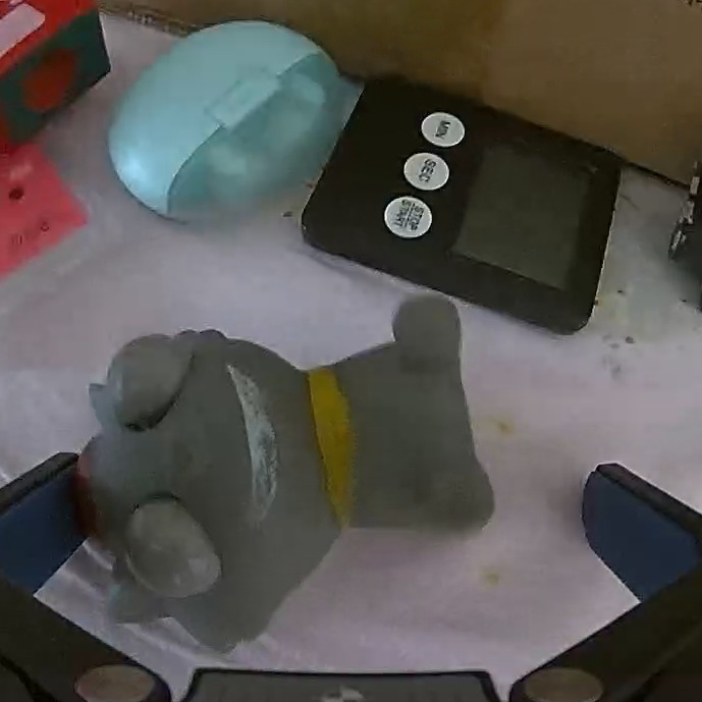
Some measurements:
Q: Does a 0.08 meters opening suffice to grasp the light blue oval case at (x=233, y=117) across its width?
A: yes
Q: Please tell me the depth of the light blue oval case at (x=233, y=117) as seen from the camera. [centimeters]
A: It's roughly 16.5 centimeters from the lens.
